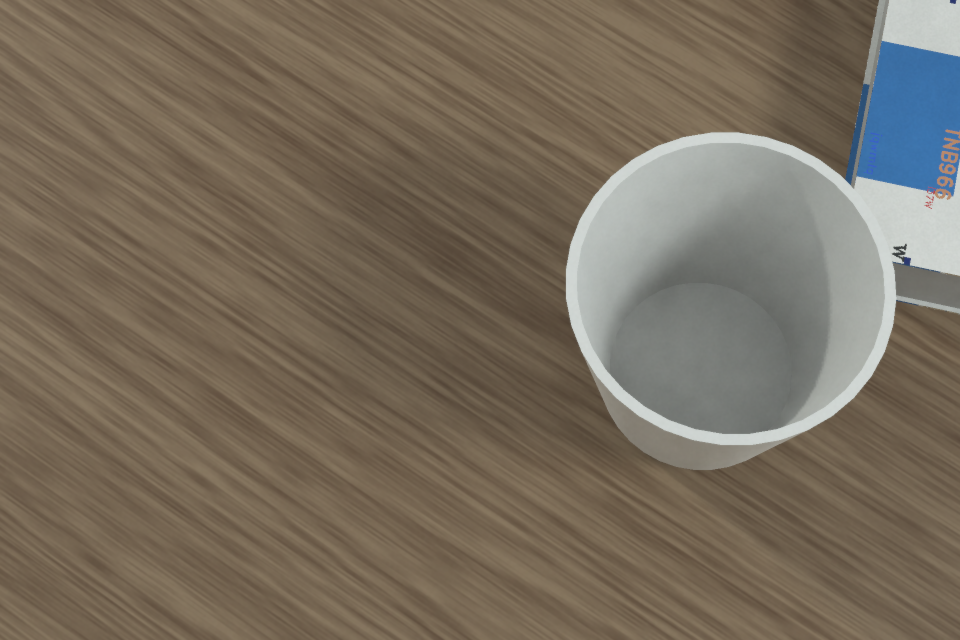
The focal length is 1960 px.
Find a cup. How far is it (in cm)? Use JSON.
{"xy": [727, 296], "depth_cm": 60.5}
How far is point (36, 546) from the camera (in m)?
0.587
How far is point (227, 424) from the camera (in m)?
0.598
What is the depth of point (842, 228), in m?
0.539
